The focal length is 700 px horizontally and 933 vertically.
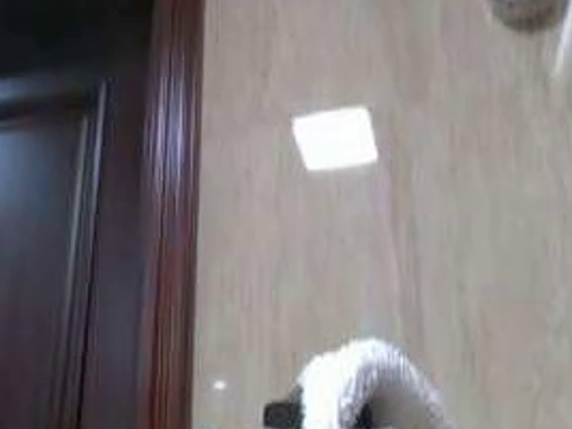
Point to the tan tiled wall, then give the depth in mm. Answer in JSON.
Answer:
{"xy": [444, 202], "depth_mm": 767}

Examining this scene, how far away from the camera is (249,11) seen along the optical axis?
898 mm

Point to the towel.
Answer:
[352,393]

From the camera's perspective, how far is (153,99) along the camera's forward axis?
0.868 m

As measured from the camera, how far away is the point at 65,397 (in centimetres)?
88.4

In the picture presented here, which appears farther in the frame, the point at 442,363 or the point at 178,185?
the point at 178,185

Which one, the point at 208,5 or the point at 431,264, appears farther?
the point at 208,5

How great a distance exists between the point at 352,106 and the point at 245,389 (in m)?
0.278

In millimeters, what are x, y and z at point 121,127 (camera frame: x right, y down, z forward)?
(-239, -94, 1001)

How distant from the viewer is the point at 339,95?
0.833 m

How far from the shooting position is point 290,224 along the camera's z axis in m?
0.795

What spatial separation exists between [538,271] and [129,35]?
647 mm

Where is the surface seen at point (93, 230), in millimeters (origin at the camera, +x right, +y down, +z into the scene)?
(-266, 16, 956)

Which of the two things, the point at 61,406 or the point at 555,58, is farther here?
the point at 61,406

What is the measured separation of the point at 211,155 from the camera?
2.767 feet

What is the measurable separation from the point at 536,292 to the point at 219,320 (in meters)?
0.338

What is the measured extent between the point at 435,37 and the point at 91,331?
0.519 meters

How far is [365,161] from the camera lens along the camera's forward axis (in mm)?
799

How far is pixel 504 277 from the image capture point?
727 millimetres
